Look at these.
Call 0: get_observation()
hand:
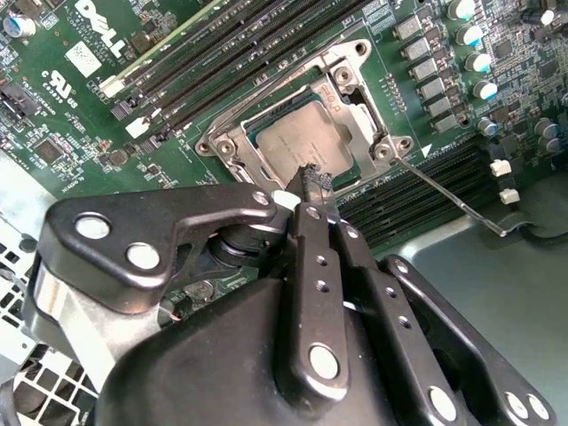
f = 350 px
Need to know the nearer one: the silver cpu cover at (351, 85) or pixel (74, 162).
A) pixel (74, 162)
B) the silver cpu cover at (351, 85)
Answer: B)
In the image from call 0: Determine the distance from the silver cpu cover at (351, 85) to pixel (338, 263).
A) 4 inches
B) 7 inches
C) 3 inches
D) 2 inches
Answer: A)
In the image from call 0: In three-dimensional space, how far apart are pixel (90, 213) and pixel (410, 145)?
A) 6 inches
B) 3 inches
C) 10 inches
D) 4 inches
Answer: A)
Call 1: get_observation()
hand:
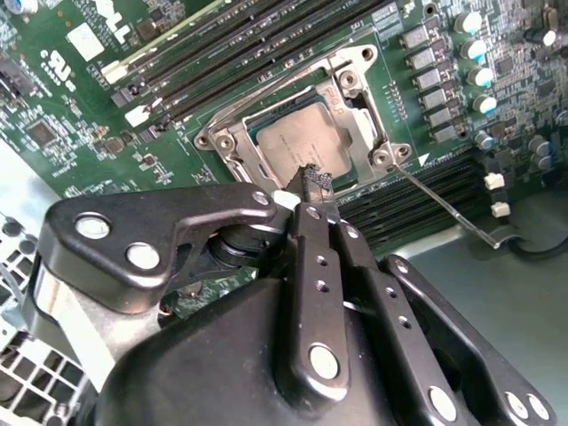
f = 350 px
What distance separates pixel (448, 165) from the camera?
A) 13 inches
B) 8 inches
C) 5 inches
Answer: B)
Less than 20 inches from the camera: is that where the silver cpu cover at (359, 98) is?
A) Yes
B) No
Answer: A)
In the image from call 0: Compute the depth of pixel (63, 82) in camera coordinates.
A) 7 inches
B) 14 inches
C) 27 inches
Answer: A)
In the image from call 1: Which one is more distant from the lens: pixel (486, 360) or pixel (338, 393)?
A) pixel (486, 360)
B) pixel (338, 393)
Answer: A)
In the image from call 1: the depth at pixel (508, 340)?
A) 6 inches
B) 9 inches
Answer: A)
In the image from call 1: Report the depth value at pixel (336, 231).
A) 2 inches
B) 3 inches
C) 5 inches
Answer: C)
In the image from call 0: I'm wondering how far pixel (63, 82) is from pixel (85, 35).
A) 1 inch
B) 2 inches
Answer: A)
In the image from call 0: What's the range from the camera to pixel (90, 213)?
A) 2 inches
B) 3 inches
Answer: B)
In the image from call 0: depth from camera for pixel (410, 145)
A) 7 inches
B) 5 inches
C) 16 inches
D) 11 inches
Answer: A)
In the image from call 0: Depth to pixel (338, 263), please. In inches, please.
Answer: 4 inches
